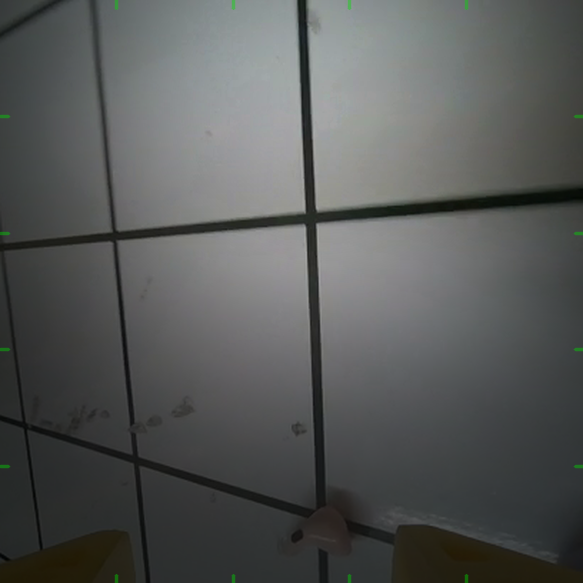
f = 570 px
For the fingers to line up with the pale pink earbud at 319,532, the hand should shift 2.0 centimeters to the right.
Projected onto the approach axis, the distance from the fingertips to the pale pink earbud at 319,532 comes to 6.8 centimeters.
